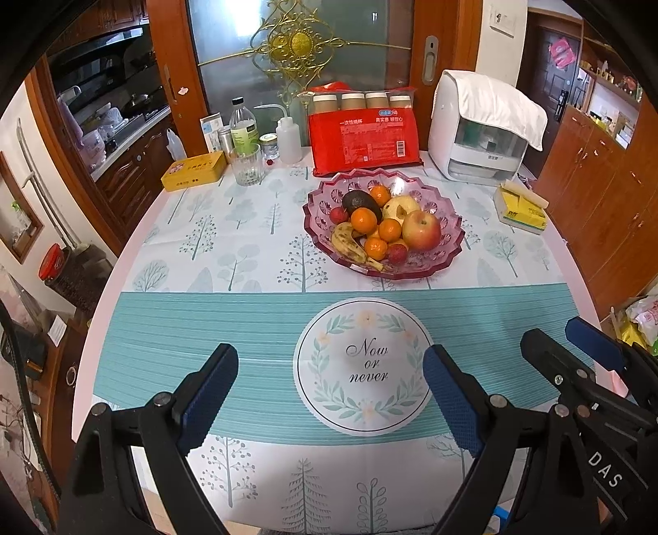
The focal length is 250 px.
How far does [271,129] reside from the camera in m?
0.63

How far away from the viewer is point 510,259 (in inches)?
16.97

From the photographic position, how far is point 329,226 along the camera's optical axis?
0.44 m

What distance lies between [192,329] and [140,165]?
1.52 m

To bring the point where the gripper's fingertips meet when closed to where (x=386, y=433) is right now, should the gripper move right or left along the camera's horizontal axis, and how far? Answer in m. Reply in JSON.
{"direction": "right", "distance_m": 0.077}

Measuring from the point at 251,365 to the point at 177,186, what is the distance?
1.870 feet

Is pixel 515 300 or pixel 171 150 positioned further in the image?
pixel 171 150

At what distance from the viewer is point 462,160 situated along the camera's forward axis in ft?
1.67

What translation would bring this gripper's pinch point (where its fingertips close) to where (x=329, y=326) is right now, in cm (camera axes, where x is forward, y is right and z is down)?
(23.9, 0.3, 3.6)

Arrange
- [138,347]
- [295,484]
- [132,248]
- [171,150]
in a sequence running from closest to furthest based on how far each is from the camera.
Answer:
[295,484] → [138,347] → [132,248] → [171,150]

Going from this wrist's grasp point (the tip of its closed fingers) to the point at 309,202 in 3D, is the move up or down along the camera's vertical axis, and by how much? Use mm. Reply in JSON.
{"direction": "up", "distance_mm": 168}

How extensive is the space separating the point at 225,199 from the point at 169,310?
0.30 m

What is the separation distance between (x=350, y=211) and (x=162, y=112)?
1.92 meters

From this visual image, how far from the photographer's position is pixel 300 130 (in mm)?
690

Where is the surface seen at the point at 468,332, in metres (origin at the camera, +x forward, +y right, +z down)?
(0.351, 0.224, 0.084)

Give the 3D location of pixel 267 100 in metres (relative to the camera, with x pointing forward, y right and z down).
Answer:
(0.598, -0.178, -0.529)

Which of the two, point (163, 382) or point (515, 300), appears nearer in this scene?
point (163, 382)

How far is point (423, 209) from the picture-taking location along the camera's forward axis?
463 mm

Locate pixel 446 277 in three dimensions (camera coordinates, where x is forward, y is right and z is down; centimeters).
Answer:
(41.2, 20.9, -0.3)

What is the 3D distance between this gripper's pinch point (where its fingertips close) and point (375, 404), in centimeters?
22.4

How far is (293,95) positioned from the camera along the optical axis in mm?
592

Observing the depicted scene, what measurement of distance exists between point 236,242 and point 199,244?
0.285 ft

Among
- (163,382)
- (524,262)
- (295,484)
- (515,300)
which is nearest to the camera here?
(295,484)

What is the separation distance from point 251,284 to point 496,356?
0.42 meters

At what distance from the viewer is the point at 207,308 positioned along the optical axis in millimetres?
390

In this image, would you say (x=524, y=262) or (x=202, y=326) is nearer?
(x=202, y=326)

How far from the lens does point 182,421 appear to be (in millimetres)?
63
